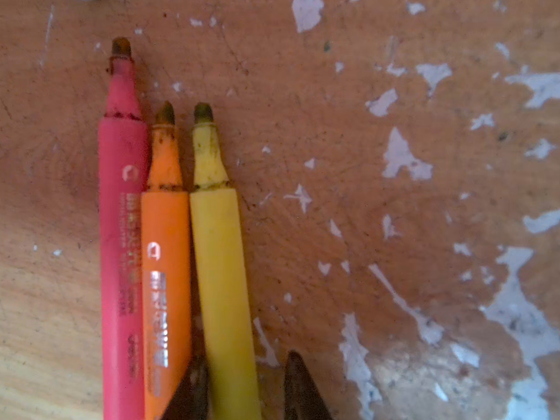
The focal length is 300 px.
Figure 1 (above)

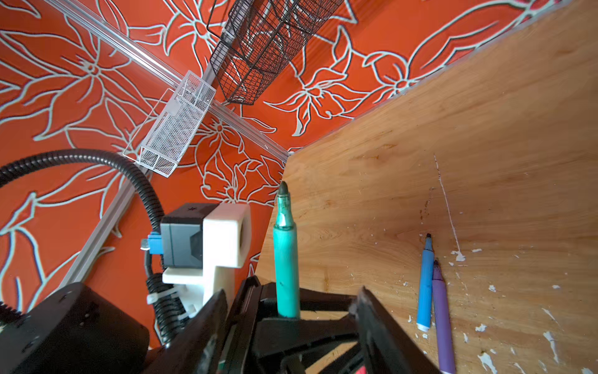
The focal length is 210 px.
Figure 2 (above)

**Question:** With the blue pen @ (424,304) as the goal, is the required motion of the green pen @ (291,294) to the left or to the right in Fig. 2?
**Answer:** right

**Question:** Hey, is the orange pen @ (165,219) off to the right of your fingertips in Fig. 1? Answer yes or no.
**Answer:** No.

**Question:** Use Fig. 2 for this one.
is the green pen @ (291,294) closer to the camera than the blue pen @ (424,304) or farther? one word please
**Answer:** closer

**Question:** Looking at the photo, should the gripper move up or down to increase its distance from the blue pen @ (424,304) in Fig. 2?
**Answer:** up

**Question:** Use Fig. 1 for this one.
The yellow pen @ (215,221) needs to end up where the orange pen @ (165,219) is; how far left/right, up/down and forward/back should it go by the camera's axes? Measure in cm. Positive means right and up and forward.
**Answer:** [-1.6, 0.0, 0.3]

